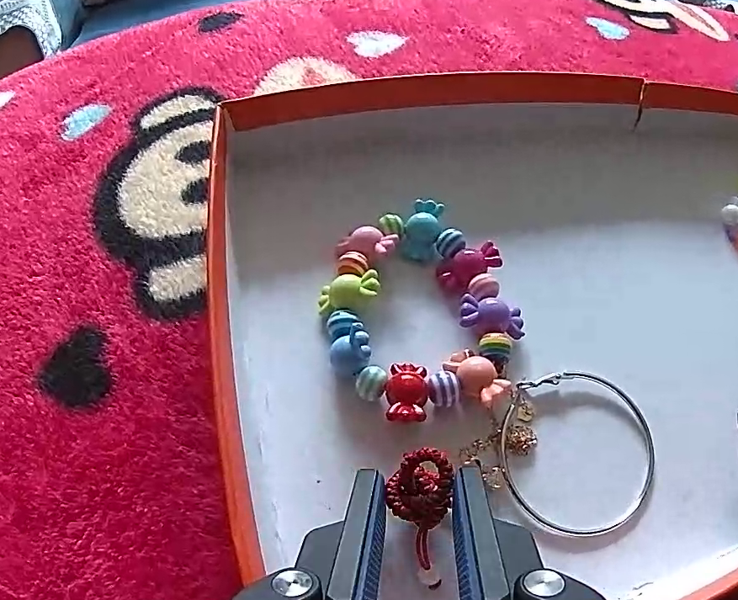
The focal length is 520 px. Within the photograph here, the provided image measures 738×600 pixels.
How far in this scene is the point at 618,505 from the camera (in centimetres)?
12.7

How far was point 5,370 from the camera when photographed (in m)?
0.156

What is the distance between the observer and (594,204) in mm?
188

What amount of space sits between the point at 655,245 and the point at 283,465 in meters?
0.157

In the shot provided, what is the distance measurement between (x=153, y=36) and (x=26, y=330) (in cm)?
21.7

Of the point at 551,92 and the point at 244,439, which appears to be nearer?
the point at 244,439

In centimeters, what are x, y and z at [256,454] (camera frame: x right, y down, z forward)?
(-3.1, 4.1, 13.3)

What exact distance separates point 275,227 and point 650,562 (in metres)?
0.161

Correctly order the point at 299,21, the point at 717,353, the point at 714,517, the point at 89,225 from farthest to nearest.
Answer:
the point at 299,21 → the point at 89,225 → the point at 717,353 → the point at 714,517

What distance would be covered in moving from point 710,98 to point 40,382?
31.3cm

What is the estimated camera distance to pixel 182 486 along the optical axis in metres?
0.134

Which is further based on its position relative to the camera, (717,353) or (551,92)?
(551,92)

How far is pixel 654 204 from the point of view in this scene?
19.0 cm

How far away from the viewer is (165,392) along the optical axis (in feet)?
0.494

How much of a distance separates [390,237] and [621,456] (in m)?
0.098

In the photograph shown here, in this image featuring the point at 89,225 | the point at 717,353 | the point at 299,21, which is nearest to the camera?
the point at 717,353

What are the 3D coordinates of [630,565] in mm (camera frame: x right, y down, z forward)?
(72, 73, 117)

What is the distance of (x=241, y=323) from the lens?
15.6 cm

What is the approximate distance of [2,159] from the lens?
228mm

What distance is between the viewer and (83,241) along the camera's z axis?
0.614 ft

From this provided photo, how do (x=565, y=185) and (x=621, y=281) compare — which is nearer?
(x=621, y=281)

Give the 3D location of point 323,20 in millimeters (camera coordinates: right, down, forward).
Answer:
(-31, -169, 280)

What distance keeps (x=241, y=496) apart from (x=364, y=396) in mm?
45
